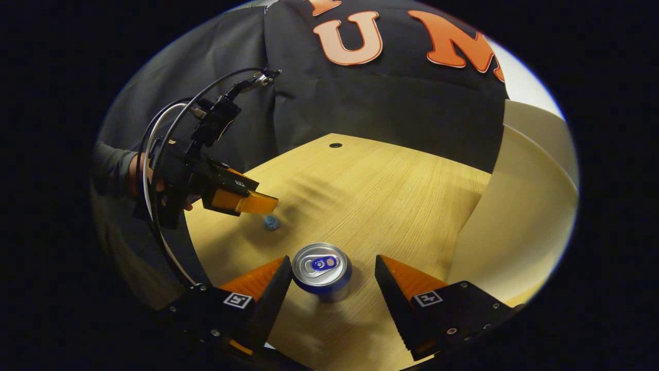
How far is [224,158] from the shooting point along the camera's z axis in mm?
717

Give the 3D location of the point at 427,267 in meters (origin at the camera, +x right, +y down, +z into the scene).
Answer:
(0.144, 0.129, 0.187)

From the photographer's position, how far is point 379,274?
13.3 centimetres

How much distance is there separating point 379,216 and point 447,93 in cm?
42.4

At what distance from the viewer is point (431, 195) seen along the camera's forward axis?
30.9 centimetres

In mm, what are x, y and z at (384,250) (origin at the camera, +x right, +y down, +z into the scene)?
(82, 103, 225)

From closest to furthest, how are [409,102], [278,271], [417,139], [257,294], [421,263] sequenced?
[257,294] < [278,271] < [421,263] < [409,102] < [417,139]

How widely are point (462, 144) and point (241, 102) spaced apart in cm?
83.5

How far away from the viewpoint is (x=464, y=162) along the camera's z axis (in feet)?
1.31

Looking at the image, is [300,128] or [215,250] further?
[300,128]

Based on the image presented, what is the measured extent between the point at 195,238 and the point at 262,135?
544 mm

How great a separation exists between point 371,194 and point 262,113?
564mm

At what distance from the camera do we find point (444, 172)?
1.232ft

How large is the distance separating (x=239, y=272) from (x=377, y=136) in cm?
62.1

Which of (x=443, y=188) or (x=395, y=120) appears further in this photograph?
(x=395, y=120)

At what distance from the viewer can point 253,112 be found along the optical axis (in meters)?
0.56

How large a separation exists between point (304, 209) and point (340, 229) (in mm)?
87

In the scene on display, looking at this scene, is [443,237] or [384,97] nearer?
[443,237]

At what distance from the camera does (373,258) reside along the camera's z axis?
8.53 inches

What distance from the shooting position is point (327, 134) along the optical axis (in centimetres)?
62.9

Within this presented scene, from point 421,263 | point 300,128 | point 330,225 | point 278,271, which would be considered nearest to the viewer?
point 278,271

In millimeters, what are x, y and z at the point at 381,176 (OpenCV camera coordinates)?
(121, -37, 378)

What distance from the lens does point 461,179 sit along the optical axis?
0.35 m
